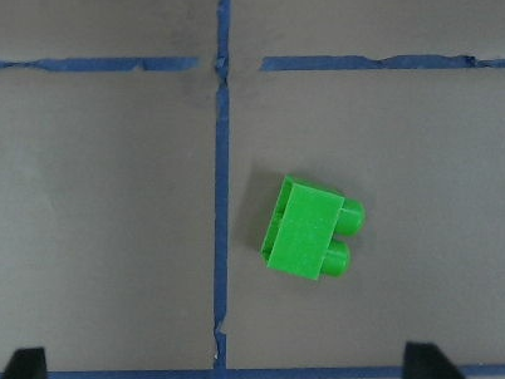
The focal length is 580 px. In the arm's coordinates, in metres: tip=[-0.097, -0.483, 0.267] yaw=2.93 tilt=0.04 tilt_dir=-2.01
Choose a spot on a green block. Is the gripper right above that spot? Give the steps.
Green block: at (299, 247)
Where the gripper would land: (192, 200)
Offset right in the image ≈ 0.073 m
Offset up in the image ≈ -0.030 m
Image right, in the arm's axes = (cos(yaw), sin(yaw)) = (cos(2.93), sin(2.93)) = (-0.978, 0.210)
Image up, in the arm's axes = (-sin(yaw), cos(yaw)) = (-0.210, -0.978)
Move = offset right * image right + offset up * image up = 0.073 * (-0.978, 0.210) + (-0.030) * (-0.210, -0.978) = (-0.065, 0.045) m
New position = tip + move = (-0.097, -0.483) + (-0.065, 0.045) = (-0.162, -0.438) m
Length of the move = sqrt((-0.065)^2 + 0.045^2) = 0.079 m
Lined up (within 0.02 m)? 0.079 >= 0.02, so no
